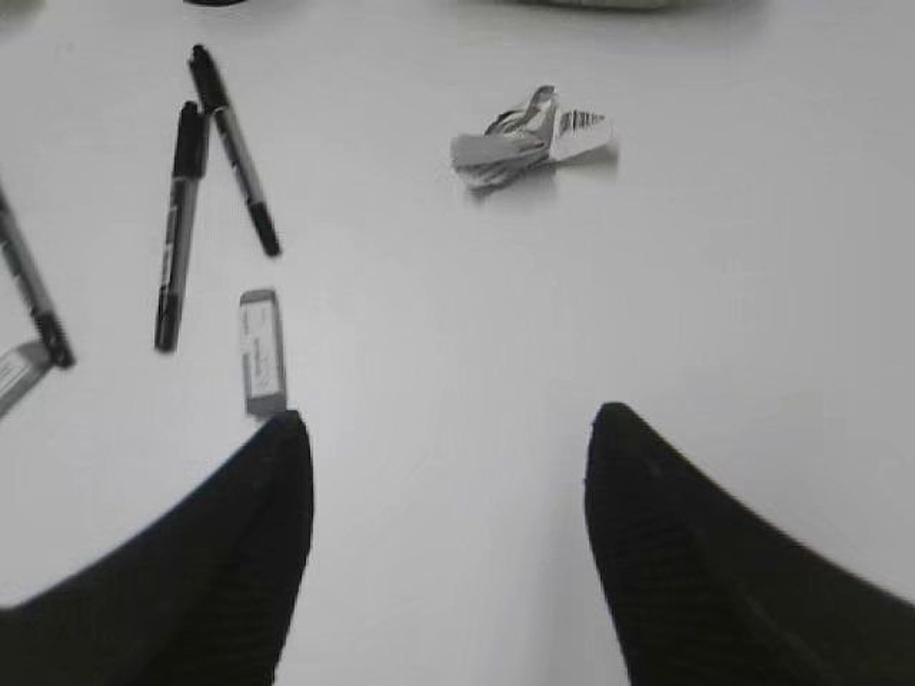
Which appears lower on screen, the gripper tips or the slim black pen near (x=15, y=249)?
The gripper tips.
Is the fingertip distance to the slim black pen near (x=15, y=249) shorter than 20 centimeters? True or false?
False.
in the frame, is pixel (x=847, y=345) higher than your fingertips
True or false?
True.
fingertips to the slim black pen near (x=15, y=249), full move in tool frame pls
20.7 centimeters to the left, then 3.8 centimeters down, then 22.9 centimeters forward.
